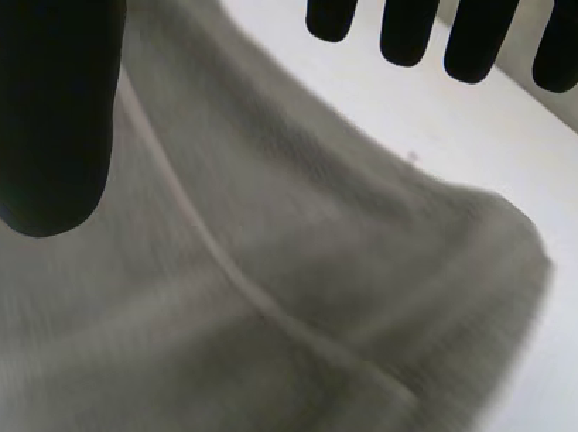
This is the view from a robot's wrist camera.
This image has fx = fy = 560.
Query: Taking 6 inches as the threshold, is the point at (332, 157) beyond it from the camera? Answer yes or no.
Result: Yes
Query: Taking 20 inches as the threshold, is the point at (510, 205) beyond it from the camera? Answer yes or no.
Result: No
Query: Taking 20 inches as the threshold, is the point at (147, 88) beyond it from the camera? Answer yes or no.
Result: No
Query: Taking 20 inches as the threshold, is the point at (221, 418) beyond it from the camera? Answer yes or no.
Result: No
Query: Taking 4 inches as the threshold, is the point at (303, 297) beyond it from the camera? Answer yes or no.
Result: Yes
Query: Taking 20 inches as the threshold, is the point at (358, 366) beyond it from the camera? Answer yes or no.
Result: No
